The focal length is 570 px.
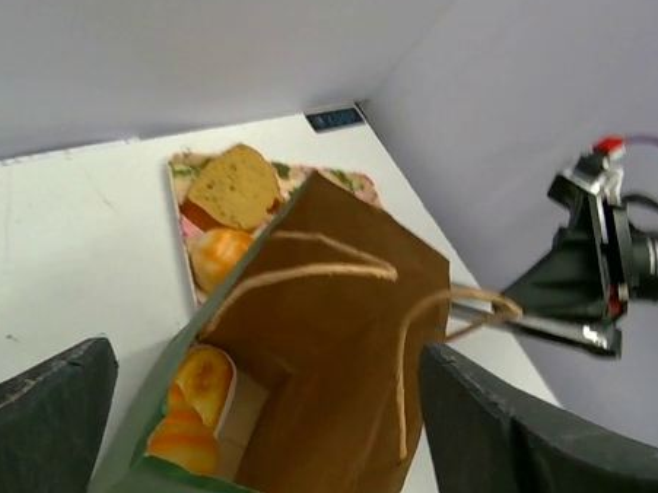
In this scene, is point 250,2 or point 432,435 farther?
point 250,2

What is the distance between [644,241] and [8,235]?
540 mm

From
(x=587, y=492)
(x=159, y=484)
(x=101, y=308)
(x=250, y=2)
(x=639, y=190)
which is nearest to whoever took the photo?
(x=587, y=492)

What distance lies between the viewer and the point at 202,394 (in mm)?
483

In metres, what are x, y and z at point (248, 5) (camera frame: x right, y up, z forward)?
(-0.080, 0.236, 0.573)

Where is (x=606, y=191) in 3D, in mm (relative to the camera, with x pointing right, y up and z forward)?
(232, 45, 504)

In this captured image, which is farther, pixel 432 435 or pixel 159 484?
pixel 159 484

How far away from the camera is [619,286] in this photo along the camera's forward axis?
0.440 meters

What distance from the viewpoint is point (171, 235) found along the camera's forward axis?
60.1 cm

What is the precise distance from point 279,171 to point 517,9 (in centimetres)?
35.8

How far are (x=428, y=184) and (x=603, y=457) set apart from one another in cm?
84.9

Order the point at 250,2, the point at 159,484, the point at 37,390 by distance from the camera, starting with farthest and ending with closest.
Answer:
the point at 250,2 > the point at 159,484 > the point at 37,390

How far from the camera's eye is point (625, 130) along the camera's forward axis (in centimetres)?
70.8

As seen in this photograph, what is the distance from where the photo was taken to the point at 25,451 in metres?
0.096

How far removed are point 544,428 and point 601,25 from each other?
2.373 ft

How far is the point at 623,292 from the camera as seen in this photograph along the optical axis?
0.438m

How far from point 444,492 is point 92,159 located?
56.6 centimetres

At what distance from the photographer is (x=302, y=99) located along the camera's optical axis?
80.6cm

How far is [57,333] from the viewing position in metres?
0.485

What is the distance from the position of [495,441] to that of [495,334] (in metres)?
0.739

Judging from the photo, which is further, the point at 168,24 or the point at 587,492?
the point at 168,24

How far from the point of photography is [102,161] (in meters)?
0.603

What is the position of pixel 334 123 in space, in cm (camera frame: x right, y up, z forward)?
(0.7, 17.7, 85.0)
